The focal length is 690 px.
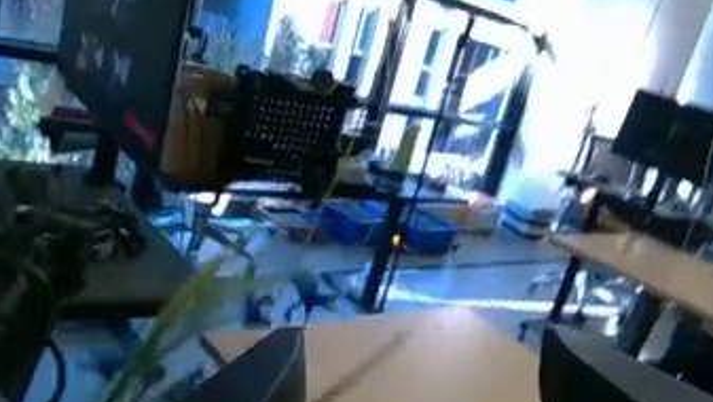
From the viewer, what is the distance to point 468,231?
567.1 centimetres

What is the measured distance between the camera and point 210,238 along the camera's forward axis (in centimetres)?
387.0

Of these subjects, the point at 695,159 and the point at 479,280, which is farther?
the point at 479,280

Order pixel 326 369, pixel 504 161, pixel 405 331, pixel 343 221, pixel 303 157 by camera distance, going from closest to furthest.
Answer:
pixel 326 369
pixel 405 331
pixel 303 157
pixel 343 221
pixel 504 161

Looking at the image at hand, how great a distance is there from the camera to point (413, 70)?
491.0 cm

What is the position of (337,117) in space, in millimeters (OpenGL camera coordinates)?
(-75, 330, -2751)

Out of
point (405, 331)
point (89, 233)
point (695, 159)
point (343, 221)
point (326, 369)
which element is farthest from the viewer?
point (343, 221)

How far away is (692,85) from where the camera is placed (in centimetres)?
529.4

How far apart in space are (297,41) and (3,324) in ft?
13.07

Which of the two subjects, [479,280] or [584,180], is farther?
[479,280]

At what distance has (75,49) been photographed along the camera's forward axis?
124.9 cm

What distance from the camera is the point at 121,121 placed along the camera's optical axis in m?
1.09

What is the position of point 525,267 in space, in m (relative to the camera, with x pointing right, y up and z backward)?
(1.297, -0.512, -5.207)

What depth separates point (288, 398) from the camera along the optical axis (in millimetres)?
86

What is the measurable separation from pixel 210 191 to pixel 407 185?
114.7 centimetres

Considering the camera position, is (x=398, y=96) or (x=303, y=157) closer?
(x=303, y=157)

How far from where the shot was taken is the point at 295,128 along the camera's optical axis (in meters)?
2.65

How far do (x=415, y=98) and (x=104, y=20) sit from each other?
397.5cm

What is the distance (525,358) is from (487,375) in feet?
0.58

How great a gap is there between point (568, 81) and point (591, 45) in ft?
1.04

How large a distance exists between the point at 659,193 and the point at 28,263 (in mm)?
3376

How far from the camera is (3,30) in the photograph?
11.185 feet

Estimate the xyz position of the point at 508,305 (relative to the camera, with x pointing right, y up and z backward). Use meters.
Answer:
(0.965, -0.665, -4.297)
